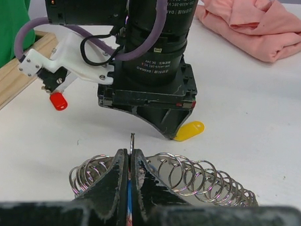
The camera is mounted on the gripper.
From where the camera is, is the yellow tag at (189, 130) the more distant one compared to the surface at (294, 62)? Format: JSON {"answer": false}
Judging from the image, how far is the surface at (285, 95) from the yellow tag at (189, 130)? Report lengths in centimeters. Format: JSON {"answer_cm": 15.6}
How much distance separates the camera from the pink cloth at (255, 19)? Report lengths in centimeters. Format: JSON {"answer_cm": 45.2}
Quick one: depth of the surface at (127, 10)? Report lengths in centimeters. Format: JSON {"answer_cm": 19.8}
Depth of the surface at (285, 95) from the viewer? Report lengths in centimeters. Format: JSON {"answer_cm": 38.7}
